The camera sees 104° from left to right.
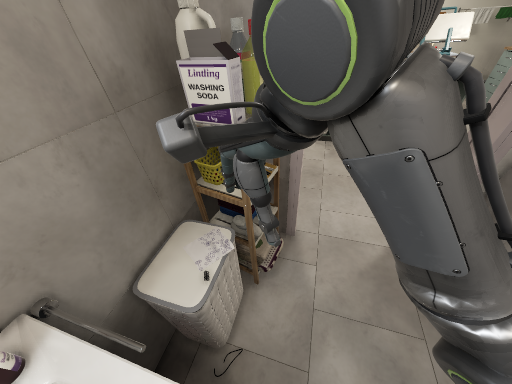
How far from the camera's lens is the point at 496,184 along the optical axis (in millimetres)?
116

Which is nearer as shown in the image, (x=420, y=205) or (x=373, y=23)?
(x=373, y=23)

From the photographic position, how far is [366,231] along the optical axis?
1.665 metres

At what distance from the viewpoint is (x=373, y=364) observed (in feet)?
3.378

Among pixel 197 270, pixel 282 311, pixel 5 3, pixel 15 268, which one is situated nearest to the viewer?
pixel 5 3

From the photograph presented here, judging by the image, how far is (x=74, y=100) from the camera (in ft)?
1.810

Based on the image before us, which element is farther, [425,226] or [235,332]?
[235,332]

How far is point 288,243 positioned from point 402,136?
159.9 cm

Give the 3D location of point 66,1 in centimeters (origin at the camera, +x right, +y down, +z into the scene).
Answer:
(-48.1, -48.4, 50.6)

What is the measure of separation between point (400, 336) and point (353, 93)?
153.3cm

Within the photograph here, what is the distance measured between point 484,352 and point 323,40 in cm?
24.5

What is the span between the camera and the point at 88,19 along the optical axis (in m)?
0.556

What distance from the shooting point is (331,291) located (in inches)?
51.85

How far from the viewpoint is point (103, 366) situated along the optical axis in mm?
411

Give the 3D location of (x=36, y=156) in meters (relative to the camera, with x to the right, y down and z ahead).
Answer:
(-0.543, -0.088, 0.492)

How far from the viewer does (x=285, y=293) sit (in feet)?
4.349

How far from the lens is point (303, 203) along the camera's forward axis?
196.6cm

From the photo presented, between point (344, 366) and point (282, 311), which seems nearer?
point (344, 366)

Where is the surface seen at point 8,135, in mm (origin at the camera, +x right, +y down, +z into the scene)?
(-551, -126, 443)

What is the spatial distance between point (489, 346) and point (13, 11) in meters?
0.894

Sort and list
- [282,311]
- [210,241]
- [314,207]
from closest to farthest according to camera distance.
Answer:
[210,241] < [282,311] < [314,207]

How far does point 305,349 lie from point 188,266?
0.819 metres

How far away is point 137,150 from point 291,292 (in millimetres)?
1218
